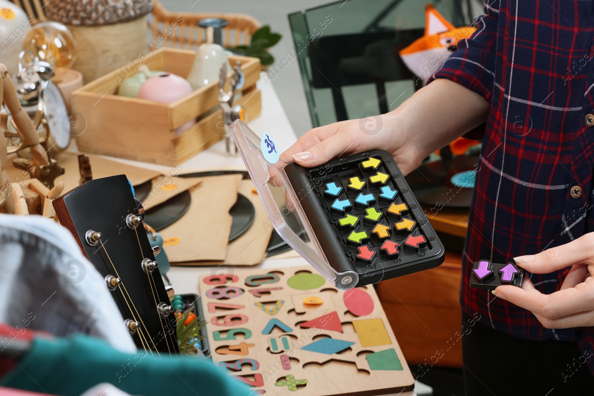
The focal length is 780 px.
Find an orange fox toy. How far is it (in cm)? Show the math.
Location: (433, 44)
Opposite edges: (412, 72), (450, 23)
Span in pixels = sqrt((450 - 412)^2 + (72 - 23)^2) = 62 px
Physical span: about 14.0 cm
Distance from the camera = focal length * physical span / span in pixels = 780 * 14.0 / 62 = 176.1 cm
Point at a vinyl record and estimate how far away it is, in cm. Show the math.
Location: (445, 182)
Opposite edges: (410, 189), (475, 176)
Span in pixels = sqrt((475 - 410)^2 + (189 - 176)^2) = 66 px
Physical span: about 14.2 cm
Distance from the camera = focal length * physical span / span in pixels = 780 * 14.2 / 66 = 167.8 cm
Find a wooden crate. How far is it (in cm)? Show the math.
Location: (157, 117)
Opposite edges: (79, 126), (259, 94)
Span in pixels = sqrt((259 - 79)^2 + (126 - 94)^2) = 183 px
Physical span: about 35.2 cm
Distance from the camera = focal length * physical span / span in pixels = 780 * 35.2 / 183 = 150.0 cm
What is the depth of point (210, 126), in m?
1.556
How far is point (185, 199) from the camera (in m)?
1.345
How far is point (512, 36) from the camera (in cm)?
104.0
